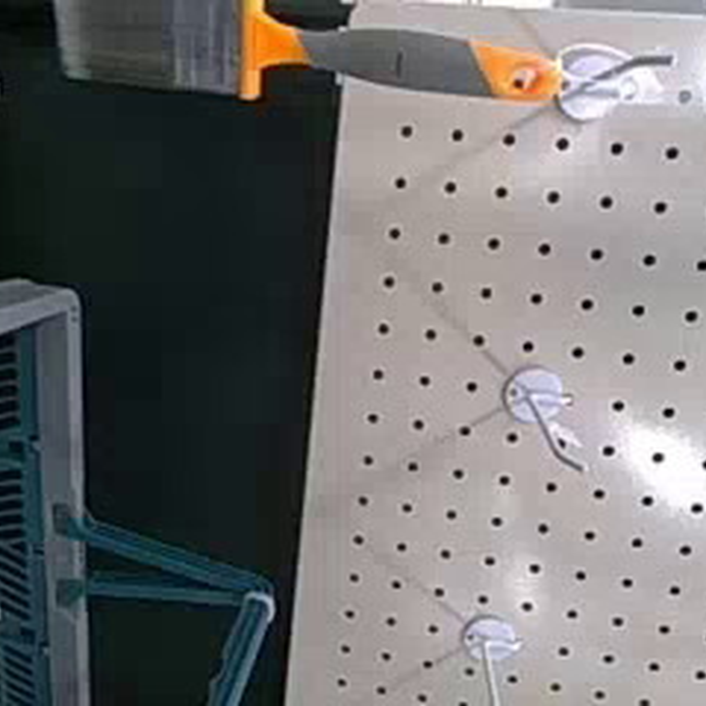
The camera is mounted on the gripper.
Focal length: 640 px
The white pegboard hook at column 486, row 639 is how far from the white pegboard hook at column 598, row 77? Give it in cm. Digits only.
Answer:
34.8
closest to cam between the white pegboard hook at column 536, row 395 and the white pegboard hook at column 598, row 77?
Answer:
white pegboard hook at column 598, row 77
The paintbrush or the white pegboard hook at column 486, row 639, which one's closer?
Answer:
paintbrush
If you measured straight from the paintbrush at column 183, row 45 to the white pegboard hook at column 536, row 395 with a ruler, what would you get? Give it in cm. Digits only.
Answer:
27.4
